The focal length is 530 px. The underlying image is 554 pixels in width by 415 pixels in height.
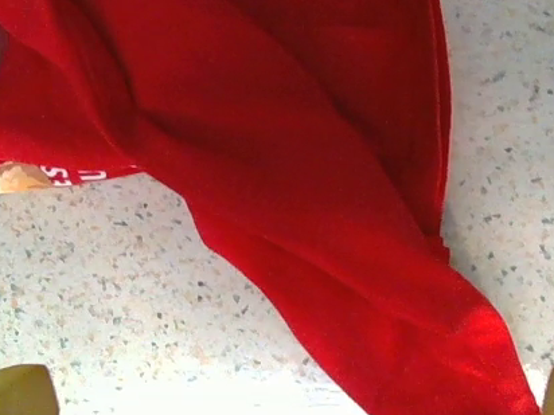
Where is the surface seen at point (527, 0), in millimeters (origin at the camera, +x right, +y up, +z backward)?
(81, 67, -165)

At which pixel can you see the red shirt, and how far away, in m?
(262, 110), 0.156 m

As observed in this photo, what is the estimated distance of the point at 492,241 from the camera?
17.6cm

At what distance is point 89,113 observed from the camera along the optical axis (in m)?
0.158

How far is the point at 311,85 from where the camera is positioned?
0.524 ft

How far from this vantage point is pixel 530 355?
17.8 centimetres

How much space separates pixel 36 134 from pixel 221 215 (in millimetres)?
68

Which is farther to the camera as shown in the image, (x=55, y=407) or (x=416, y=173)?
(x=416, y=173)

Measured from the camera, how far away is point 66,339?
0.692 feet

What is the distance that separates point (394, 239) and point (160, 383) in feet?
0.371

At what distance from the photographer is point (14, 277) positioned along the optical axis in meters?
0.212

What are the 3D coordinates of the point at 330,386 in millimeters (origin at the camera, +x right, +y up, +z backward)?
(19, -65, -192)

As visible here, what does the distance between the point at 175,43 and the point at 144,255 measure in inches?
3.22

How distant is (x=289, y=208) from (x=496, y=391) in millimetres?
91

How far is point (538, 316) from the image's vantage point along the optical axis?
0.576 ft

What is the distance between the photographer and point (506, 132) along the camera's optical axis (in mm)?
171

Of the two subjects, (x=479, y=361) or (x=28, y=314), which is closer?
(x=479, y=361)

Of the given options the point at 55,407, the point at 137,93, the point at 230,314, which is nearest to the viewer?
the point at 55,407
